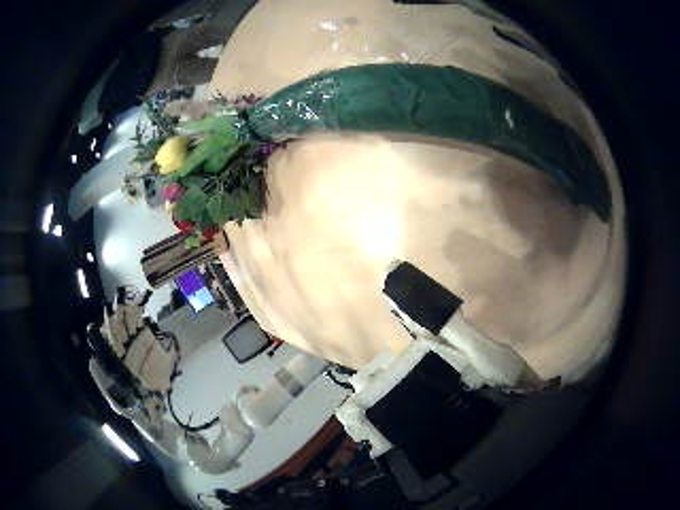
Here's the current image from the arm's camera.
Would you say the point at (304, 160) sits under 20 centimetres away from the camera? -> Yes
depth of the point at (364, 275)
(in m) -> About 0.174 metres
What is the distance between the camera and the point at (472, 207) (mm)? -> About 87 millimetres
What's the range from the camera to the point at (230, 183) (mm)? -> About 172 millimetres
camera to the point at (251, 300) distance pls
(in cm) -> About 59.2 centimetres
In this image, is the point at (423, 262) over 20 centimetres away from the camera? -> No
